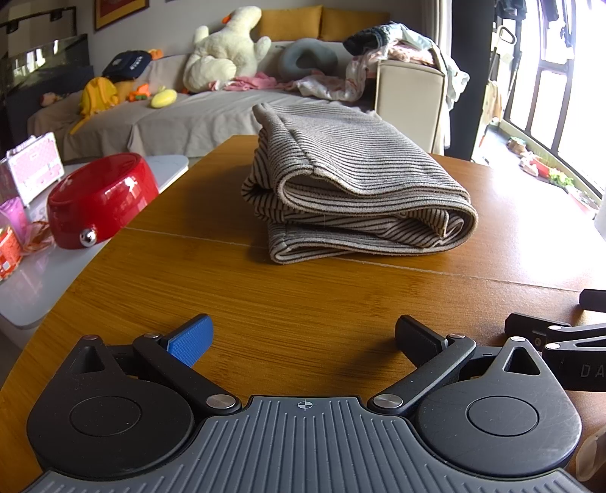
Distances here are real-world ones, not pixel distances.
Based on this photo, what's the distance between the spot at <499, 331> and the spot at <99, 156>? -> 1759 millimeters
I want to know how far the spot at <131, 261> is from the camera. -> 198 millimeters
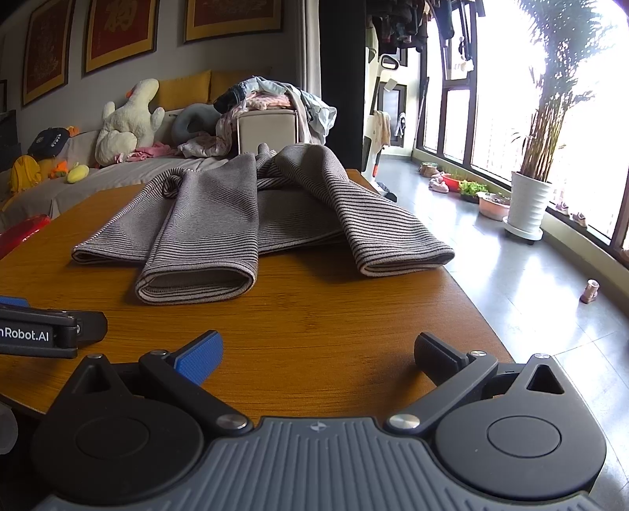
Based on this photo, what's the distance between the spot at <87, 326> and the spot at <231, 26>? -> 2116 millimeters
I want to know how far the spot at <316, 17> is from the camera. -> 1146 millimeters
